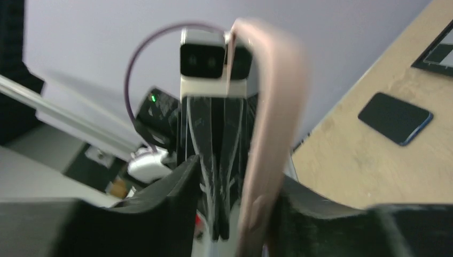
**Question:** 0.1 metres wide hole, the phone @ [397, 119] pass or not
(Y/N)
**Answer:** Y

**Question:** How far into the scene is the phone @ [397, 119], counting from the camera? [metres] Reply in plain English.
**Answer:** 0.423 metres, roughly.

